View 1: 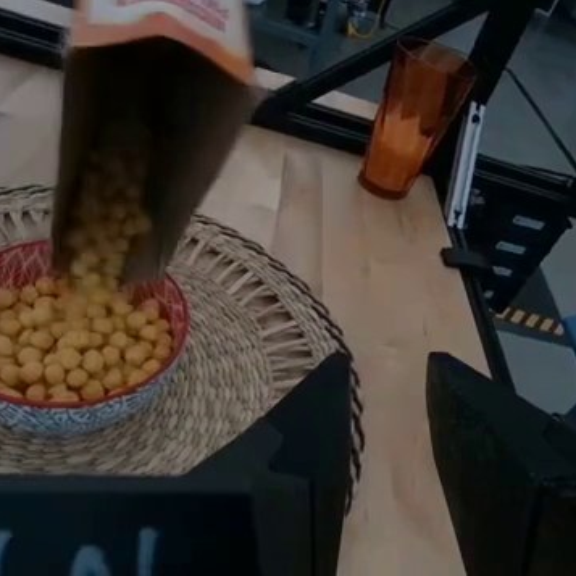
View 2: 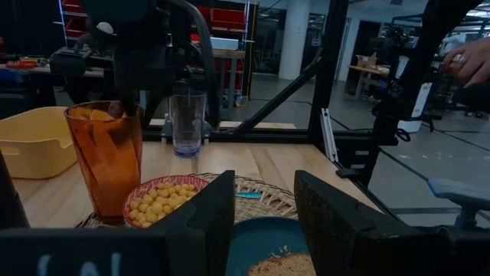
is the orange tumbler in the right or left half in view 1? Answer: right
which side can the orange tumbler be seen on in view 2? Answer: left
